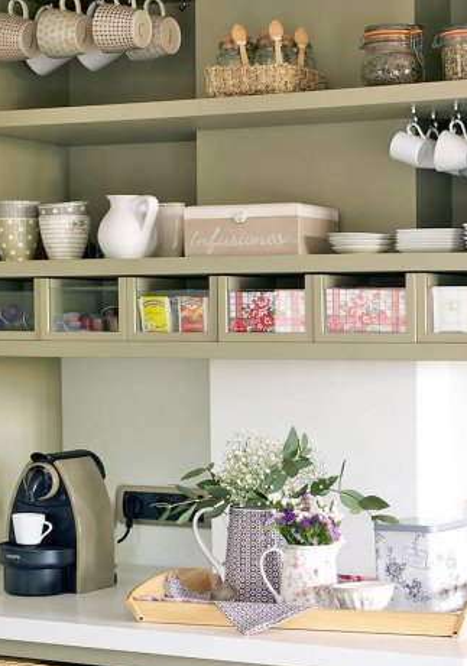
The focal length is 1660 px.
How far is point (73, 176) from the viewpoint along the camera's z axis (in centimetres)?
367

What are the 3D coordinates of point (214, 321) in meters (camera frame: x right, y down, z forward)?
(-0.03, -0.02, 3.04)

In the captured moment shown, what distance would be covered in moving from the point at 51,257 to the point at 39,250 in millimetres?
148

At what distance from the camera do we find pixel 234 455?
9.68 ft

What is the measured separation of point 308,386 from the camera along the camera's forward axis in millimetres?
3161

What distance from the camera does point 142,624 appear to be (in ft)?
9.12

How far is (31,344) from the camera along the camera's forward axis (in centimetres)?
325

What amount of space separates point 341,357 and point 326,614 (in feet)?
1.59

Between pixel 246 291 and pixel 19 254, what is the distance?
1.74 ft

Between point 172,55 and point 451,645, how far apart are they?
1.50 meters

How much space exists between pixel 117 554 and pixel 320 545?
0.89 m

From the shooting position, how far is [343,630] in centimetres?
265

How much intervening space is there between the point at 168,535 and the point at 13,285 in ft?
2.02

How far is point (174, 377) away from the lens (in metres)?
3.51

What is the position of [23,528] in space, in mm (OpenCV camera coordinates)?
(-395, 367, 3101)

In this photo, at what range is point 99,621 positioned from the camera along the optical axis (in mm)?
2813

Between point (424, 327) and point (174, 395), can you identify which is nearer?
point (424, 327)

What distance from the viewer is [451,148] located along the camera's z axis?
2923mm

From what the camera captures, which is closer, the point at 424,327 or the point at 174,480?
the point at 424,327

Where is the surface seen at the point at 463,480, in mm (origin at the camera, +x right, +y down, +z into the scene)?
(444, 284, 3181)
